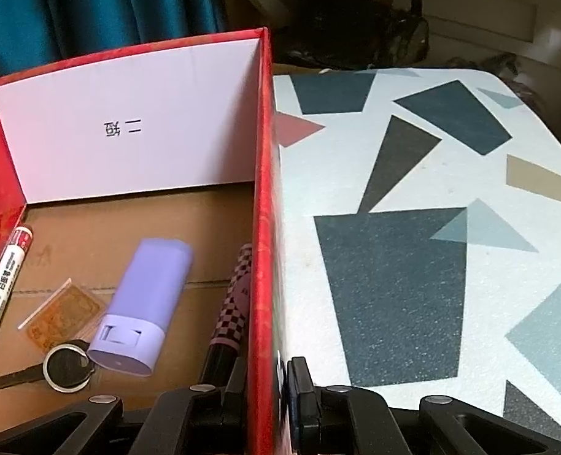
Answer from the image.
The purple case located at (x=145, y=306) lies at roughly 25.1 cm from the camera.
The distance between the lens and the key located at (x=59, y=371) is 24.0 cm.
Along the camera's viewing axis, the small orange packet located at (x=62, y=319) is 27.3 cm out.
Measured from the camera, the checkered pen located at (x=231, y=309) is 24.7 cm away.
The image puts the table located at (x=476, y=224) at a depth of 32.5 cm.
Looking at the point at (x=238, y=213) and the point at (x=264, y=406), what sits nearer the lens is the point at (x=264, y=406).
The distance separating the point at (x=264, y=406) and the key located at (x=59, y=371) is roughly 19.9 cm.
